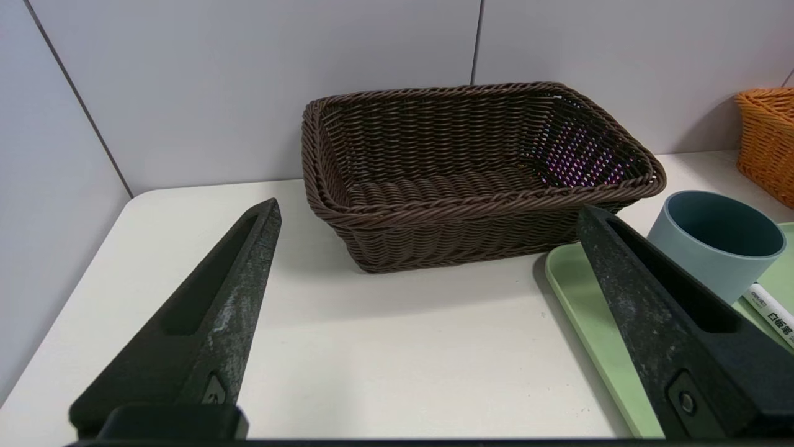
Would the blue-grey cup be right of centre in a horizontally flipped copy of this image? no
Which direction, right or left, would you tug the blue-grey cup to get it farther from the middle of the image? right
